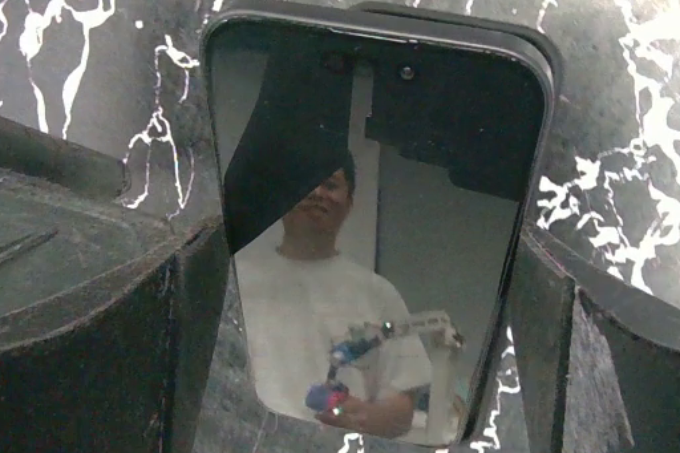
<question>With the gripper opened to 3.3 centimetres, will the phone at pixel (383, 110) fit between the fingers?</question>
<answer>no</answer>
